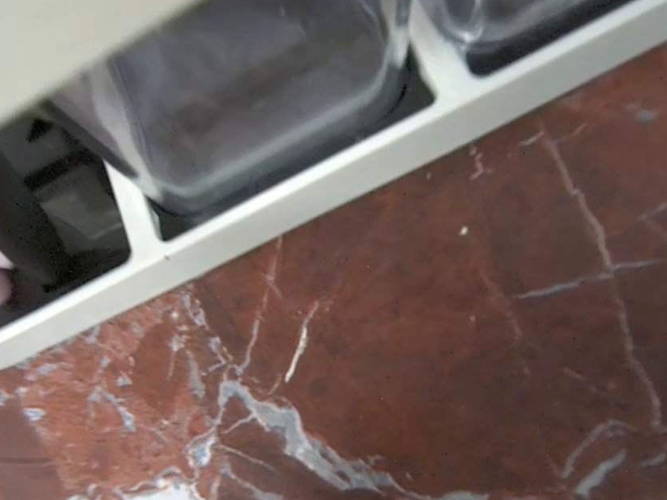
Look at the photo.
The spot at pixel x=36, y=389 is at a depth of 141 millimetres.
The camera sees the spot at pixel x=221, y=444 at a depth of 133 millimetres.
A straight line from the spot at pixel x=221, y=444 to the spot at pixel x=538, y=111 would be 109 millimetres long.
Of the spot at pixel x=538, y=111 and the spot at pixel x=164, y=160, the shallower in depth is the spot at pixel x=164, y=160.
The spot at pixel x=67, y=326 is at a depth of 136 millimetres.
